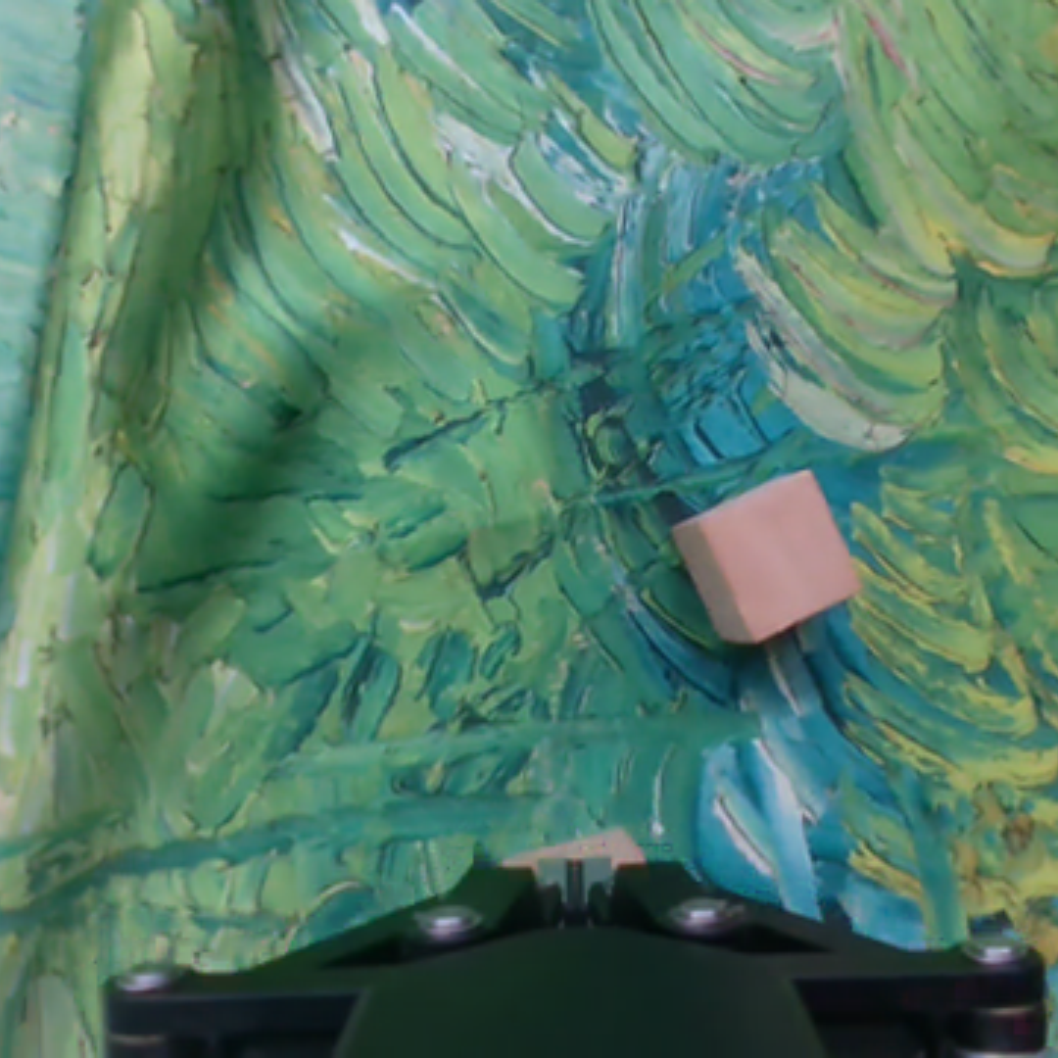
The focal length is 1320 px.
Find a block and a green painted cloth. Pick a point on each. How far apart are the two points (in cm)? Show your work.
Block: pixel (762, 548), depth ≈ 29.8 cm
Green painted cloth: pixel (242, 327), depth ≈ 30.5 cm
Gap across the image ≈ 12.9 cm
Depth gap = 30.5 − 29.8 = 0.7 cm
Total distance = √(gap across the image² + depth gap²) = √(12.9² + 0.7²) = 12.9 cm
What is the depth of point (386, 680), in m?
0.312
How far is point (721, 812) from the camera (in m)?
0.321
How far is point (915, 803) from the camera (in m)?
0.328
